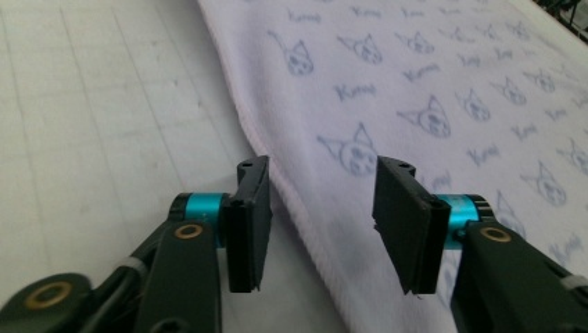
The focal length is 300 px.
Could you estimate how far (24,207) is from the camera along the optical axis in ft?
0.284

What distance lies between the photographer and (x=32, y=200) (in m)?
0.088

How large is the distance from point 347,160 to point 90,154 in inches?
3.66

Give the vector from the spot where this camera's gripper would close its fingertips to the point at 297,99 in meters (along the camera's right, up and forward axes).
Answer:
(-0.008, 0.037, 0.020)

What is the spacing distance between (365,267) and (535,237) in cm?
9.8

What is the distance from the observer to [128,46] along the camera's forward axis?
5.15 inches

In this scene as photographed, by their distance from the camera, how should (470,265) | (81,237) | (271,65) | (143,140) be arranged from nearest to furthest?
(470,265)
(81,237)
(143,140)
(271,65)

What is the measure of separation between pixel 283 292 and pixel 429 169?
0.290 ft

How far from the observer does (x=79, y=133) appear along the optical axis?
103mm

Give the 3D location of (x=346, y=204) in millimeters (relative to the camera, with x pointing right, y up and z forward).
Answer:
(18, -13, 106)

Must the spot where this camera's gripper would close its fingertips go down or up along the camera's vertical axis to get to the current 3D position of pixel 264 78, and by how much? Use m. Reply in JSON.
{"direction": "up", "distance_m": 0.046}

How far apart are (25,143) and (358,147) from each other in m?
0.120

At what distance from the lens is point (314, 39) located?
0.170 metres

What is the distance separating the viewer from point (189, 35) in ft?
0.480

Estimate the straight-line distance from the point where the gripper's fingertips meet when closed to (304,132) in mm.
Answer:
23

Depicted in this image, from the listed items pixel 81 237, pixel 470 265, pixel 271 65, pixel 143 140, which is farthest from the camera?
pixel 271 65

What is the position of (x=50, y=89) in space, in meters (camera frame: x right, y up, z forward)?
(-0.089, 0.028, 0.108)

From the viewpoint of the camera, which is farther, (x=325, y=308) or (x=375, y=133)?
(x=375, y=133)

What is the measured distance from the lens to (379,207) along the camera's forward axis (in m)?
0.094

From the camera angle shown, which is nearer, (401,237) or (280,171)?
(401,237)

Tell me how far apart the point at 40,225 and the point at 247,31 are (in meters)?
0.119

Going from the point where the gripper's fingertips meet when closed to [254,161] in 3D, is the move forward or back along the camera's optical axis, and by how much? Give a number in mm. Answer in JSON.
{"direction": "back", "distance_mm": 23}

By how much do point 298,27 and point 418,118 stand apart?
0.084 m

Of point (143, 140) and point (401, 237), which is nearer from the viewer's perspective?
point (401, 237)

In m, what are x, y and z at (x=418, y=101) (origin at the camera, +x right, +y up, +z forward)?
(0.070, 0.037, 0.170)

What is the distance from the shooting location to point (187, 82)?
13.1cm

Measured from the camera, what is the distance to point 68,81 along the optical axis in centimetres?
11.3
